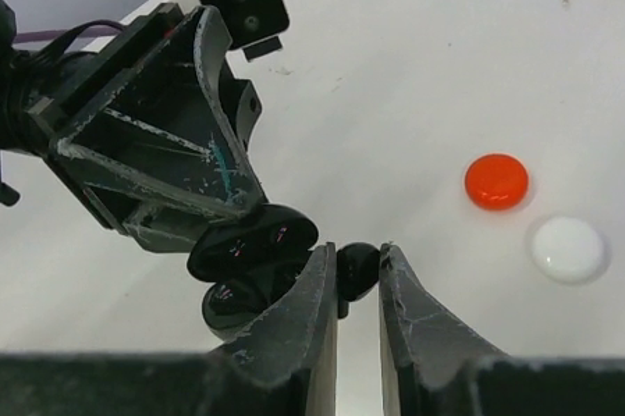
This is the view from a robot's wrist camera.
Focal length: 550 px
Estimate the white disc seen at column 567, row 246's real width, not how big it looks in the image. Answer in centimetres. 5.0
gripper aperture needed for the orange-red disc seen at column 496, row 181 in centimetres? 4.8
